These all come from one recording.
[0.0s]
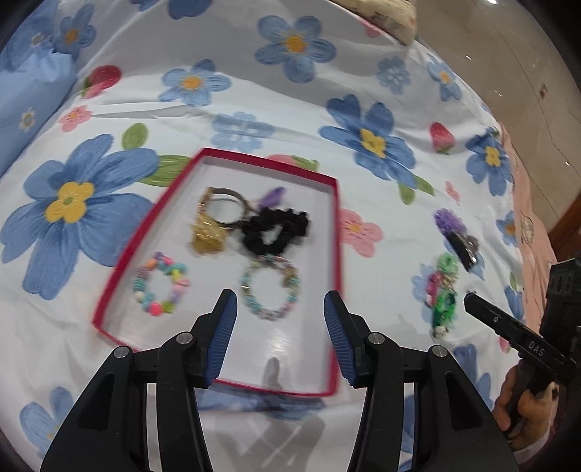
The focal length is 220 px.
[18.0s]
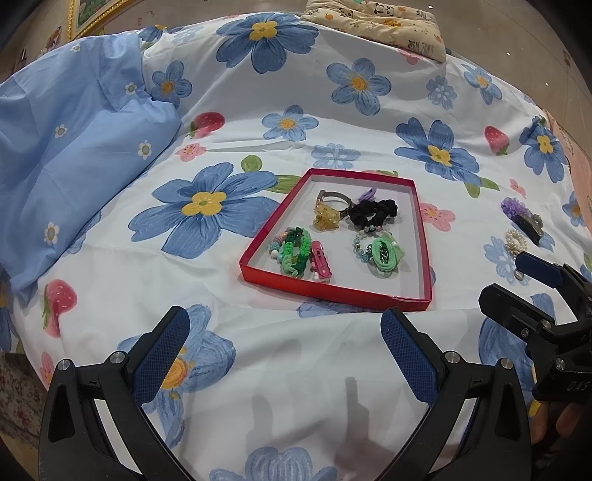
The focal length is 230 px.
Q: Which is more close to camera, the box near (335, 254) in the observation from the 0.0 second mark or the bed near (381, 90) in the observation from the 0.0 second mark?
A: box
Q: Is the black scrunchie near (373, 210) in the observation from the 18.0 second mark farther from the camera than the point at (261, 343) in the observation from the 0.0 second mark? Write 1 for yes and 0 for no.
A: 1
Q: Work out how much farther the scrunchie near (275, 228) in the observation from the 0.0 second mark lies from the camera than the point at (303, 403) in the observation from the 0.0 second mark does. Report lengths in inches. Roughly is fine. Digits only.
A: 4
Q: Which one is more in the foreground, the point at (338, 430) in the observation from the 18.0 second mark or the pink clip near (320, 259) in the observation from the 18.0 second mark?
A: point at (338, 430) in the observation from the 18.0 second mark
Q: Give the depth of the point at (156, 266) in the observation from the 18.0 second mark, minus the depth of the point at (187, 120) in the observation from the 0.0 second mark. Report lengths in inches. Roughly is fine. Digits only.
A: -3
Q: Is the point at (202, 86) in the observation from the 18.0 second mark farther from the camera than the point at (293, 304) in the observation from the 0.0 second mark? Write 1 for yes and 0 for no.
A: 1
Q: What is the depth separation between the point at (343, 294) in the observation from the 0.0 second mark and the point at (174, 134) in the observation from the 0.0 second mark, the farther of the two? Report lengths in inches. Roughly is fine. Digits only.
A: 3
